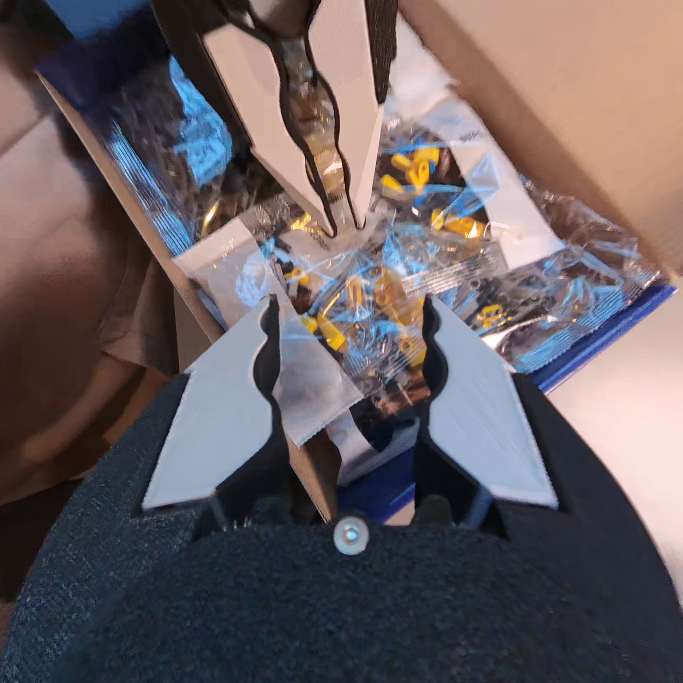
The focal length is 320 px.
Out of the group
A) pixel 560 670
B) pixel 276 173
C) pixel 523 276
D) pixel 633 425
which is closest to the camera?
pixel 560 670

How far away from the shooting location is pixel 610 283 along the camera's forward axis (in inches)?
6.79

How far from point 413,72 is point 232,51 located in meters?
0.137

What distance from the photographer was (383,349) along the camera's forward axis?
6.90 inches

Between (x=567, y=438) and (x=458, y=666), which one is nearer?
(x=458, y=666)

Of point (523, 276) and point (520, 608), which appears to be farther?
point (523, 276)

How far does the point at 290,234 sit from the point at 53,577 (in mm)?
166

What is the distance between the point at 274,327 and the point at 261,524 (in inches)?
2.90

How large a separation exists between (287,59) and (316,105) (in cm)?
3.2

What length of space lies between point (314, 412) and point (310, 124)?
0.589 feet

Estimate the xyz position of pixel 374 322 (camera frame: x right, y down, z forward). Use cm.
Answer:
(1.9, -1.1, 17.8)

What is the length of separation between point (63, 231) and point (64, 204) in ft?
0.055

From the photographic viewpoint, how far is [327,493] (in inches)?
7.10

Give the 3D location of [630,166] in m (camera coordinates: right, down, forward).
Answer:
(0.161, -0.098, 0.166)

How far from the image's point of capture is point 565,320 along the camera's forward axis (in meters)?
0.176

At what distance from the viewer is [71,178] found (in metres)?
0.207

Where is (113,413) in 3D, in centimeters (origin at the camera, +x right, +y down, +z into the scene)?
(-19.3, 6.1, 28.4)

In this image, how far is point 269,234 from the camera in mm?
187

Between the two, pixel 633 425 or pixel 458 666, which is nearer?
pixel 458 666

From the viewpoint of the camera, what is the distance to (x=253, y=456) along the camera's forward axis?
2.74 inches

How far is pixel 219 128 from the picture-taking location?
0.193 metres

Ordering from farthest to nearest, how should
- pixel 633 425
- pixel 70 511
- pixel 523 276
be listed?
pixel 633 425 → pixel 523 276 → pixel 70 511

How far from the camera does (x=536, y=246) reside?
0.186m
